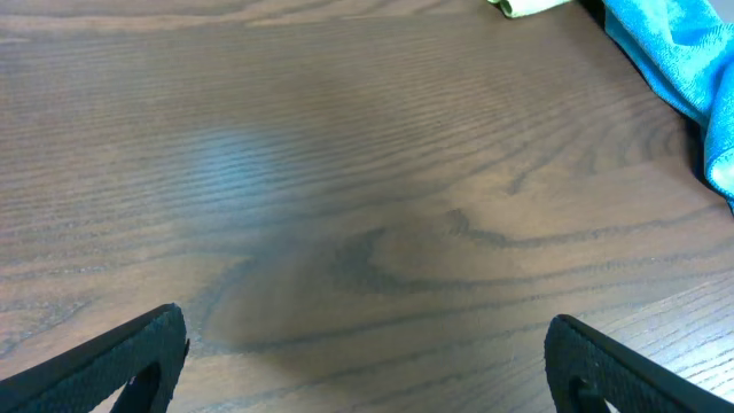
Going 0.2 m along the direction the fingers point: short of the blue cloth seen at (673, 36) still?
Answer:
Yes.
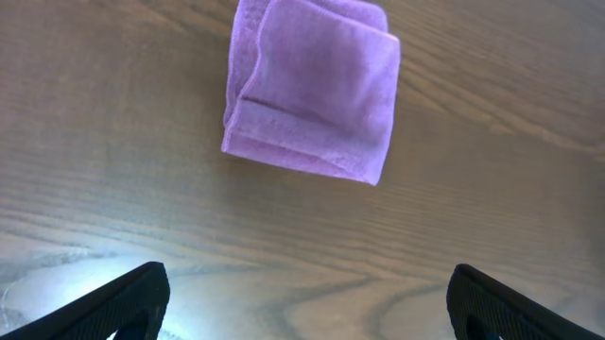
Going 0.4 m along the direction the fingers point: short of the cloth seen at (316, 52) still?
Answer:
No.
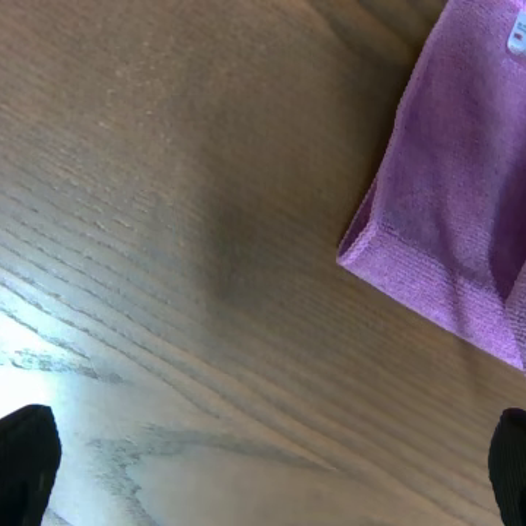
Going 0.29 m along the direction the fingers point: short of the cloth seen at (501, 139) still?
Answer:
No.
